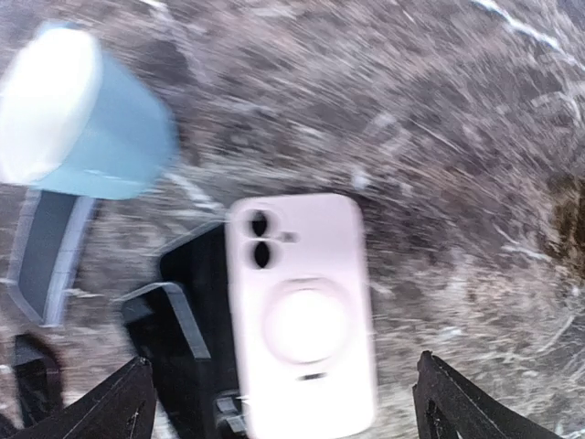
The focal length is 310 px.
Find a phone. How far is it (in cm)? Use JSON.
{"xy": [299, 285], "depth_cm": 17.3}
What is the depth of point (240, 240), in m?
0.18
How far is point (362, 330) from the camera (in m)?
0.17
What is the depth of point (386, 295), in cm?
19.0
